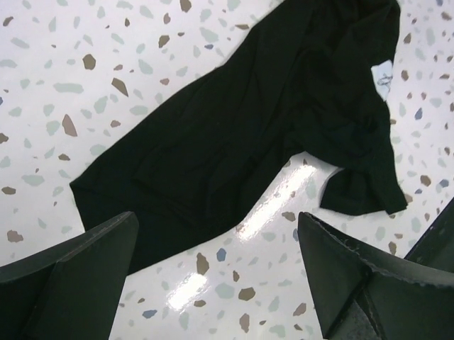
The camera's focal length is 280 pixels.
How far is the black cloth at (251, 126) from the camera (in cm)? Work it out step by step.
Real span: about 35.7 cm
Opposite edges: (93, 162), (380, 97)
Span in the image = sqrt((380 - 93)^2 + (162 - 97)^2) = 294 px
Distance from the camera = focal length * real span / span in the image = 280 * 35.7 / 294 = 34.0 cm
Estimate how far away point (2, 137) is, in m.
0.30
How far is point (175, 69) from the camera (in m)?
0.34
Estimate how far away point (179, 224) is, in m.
0.33
